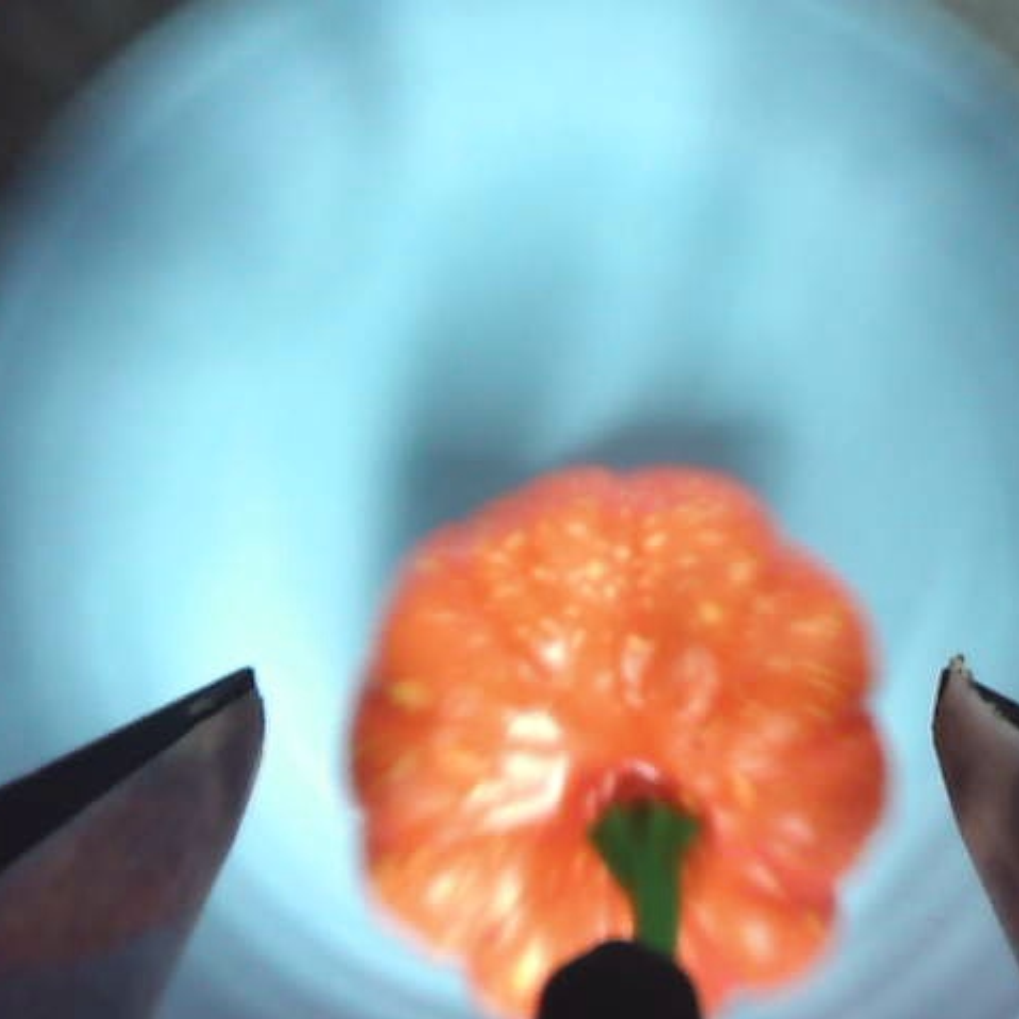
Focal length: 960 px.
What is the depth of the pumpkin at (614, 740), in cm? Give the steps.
Real span ≈ 7.3 cm
Opposite edges: (351, 749), (878, 732)
Apparent span = √((878 − 351)² + (749 − 732)²) = 527 px
Depth = focal length × real span / apparent span = 960 × 7.3 / 527 = 13.3 cm
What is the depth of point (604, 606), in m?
0.127
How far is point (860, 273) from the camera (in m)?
0.175
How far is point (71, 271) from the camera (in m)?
0.156
